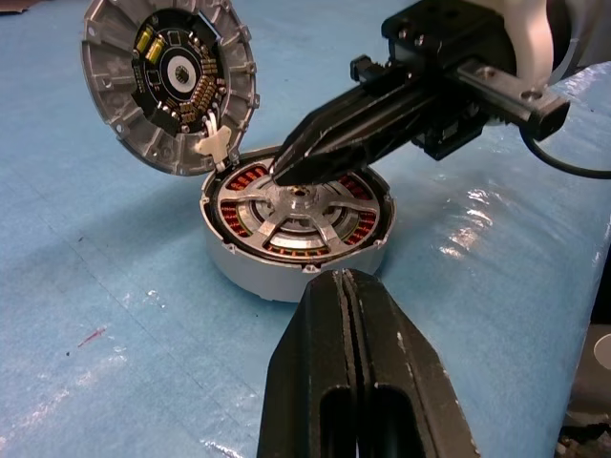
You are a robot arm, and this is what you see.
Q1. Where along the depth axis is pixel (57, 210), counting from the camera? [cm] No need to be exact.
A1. Along the camera's viewing axis, pixel (57, 210) is 20 centimetres out.

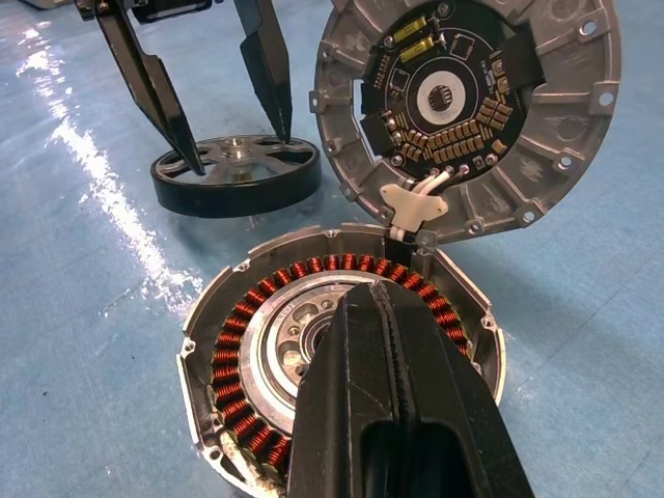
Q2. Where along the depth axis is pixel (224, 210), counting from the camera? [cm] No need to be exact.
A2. Along the camera's viewing axis, pixel (224, 210) is 18 centimetres out.

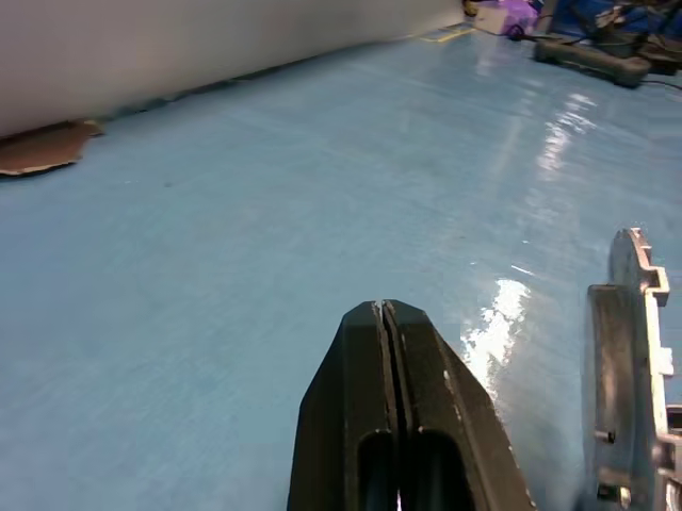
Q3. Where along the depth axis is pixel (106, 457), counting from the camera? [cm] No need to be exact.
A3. Along the camera's viewing axis, pixel (106, 457) is 16 centimetres out.

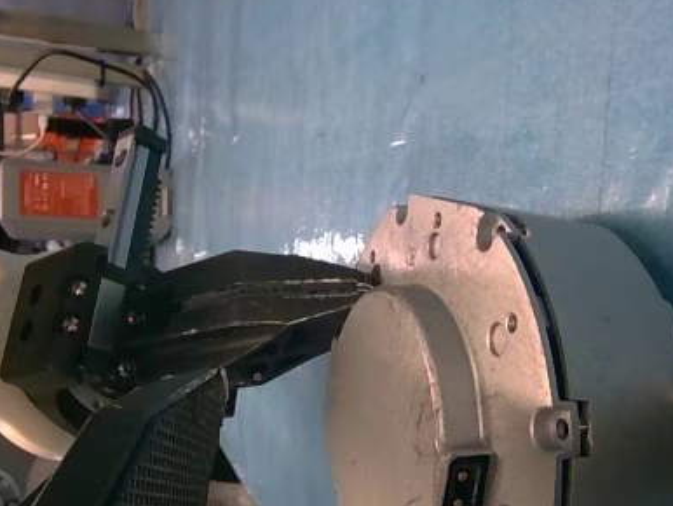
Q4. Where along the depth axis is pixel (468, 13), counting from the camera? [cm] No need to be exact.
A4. Along the camera's viewing axis, pixel (468, 13) is 20 centimetres out.

